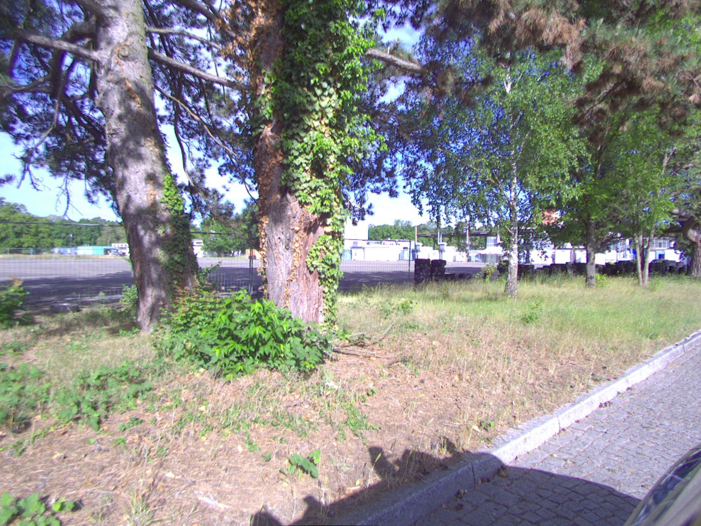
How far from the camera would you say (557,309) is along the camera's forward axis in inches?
314

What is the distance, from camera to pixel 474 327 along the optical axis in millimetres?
7086

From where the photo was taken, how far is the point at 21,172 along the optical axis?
29.0 ft

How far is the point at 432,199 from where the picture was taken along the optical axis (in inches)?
494

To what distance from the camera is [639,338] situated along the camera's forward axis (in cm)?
723

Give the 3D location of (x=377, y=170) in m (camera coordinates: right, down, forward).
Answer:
(0.79, -2.70, 13.21)

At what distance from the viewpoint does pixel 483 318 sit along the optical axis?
7916mm

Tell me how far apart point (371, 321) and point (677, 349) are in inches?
193

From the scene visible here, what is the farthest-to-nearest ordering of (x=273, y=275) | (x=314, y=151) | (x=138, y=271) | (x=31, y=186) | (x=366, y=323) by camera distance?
(x=31, y=186)
(x=366, y=323)
(x=138, y=271)
(x=273, y=275)
(x=314, y=151)

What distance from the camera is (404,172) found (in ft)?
36.7

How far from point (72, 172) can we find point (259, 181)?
8584 mm

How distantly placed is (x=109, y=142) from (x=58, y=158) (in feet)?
21.8

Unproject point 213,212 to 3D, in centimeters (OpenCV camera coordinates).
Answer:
(-353, -124, 1099)

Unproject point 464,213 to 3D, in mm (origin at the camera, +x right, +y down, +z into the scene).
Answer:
(3435, -1459, 13377)

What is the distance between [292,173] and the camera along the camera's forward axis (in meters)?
4.57

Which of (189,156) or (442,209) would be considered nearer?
(189,156)

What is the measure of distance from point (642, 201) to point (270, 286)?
674 inches

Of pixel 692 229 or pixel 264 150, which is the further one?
pixel 692 229

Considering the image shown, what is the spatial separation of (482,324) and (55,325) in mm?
7072

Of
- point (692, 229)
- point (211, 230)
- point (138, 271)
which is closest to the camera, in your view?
point (138, 271)

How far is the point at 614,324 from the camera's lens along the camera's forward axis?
7.58 meters

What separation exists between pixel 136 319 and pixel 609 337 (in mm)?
7065

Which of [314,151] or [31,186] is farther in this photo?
[31,186]
